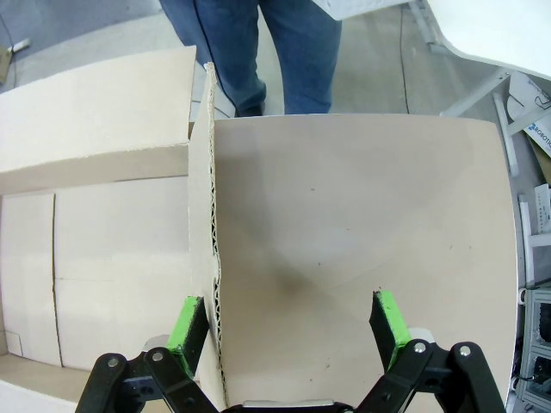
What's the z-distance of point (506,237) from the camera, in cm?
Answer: I'd estimate 35.5 centimetres.
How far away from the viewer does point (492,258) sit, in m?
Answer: 0.350 metres.
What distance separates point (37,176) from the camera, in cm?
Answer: It's 29.4 centimetres away.
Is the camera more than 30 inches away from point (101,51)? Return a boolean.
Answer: True
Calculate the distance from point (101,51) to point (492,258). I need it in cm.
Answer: 181.1 centimetres
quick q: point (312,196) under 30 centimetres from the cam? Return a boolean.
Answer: False
